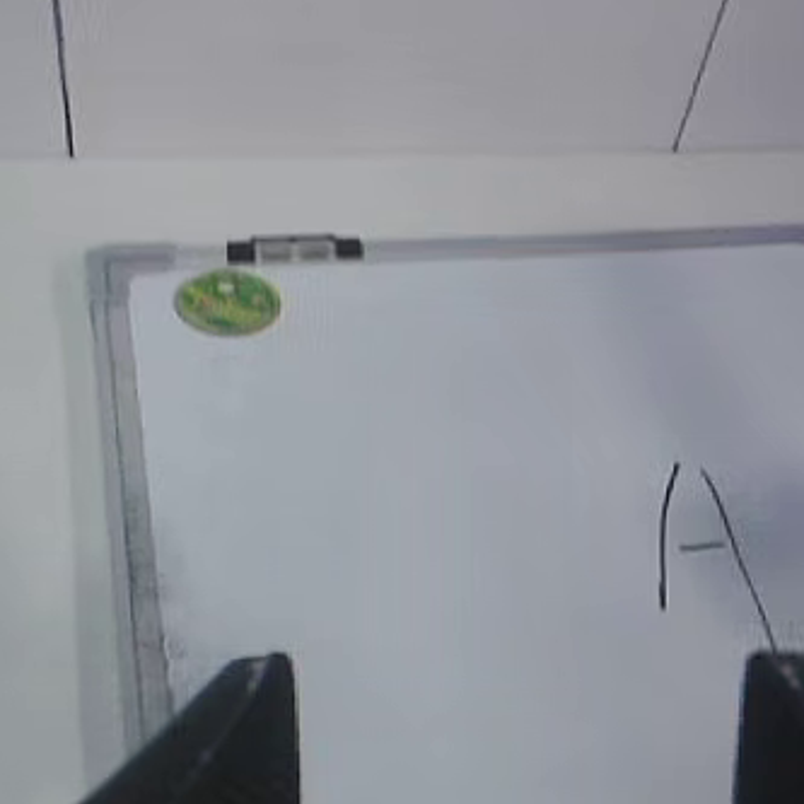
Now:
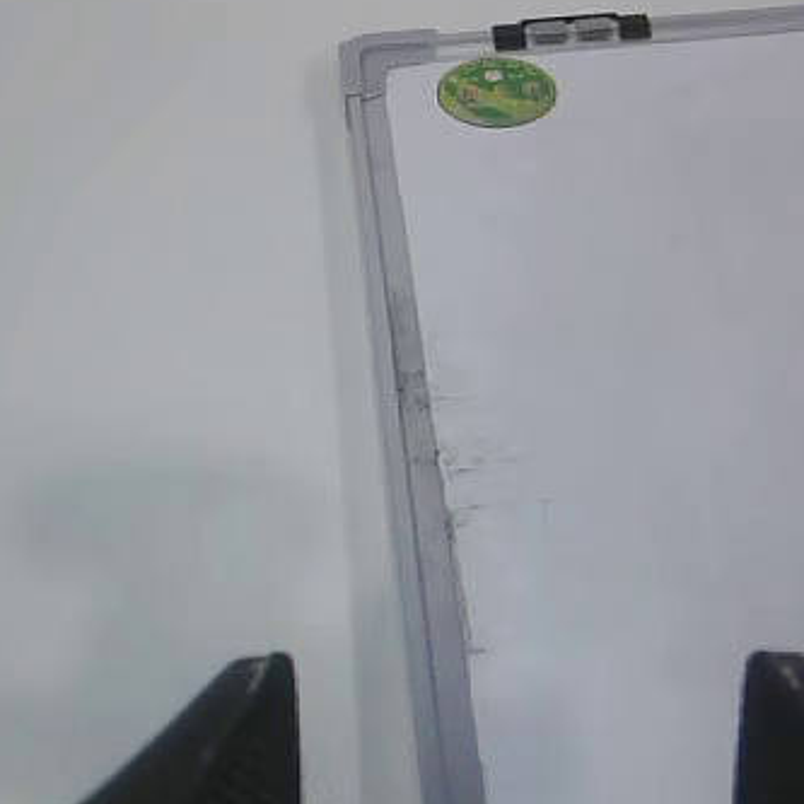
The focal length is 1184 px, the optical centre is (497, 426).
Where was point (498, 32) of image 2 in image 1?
[231, 247]
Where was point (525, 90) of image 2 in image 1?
[253, 302]
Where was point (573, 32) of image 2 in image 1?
[296, 251]
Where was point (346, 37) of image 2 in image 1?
[92, 244]
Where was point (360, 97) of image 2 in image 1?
[105, 305]
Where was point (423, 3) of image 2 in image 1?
[165, 209]
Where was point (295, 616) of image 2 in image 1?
[32, 791]
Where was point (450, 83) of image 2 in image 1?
[187, 292]
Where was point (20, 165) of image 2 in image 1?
out of view
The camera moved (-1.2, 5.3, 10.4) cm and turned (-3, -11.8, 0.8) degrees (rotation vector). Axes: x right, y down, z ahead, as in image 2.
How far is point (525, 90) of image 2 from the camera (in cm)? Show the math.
In image 1: (253, 302)
Lens distortion: small
With the camera's turn undone = (253, 302) rotated by (3, 11.8, -0.8) degrees = (497, 244)
Parallax in y = 244 - 90 = 154 px
Pixels from centre = 244 - 426 = -182 px
Depth = (focal length * move down - pixels from centre * move ahead) / parallax = (1184 * 5.3 - (-182) * 10.4) / 154 = (6275.2 - (-1892.8)) / 154 = 8168 / 154 = 53.0 cm
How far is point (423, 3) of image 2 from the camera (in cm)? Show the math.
In image 1: (165, 209)
Lens distortion: small
With the camera's turn undone = (165, 209) rotated by (3, 11.8, -0.8) degrees = (412, 156)
Parallax in y = 156 - 3 = 153 px
Pixels from centre = 156 - 426 = -270 px
Depth = (focal length * move down - pixels from centre * move ahead) / parallax = (1184 * 5.3 - (-270) * 10.4) / 153 = (6275.2 - (-2808)) / 153 = 9083.2 / 153 = 59.4 cm
